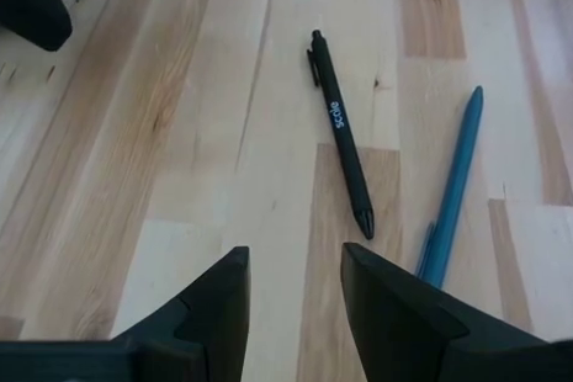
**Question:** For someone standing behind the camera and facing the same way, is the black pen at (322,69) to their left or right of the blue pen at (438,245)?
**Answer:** left

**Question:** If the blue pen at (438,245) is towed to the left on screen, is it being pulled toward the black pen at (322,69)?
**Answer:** yes

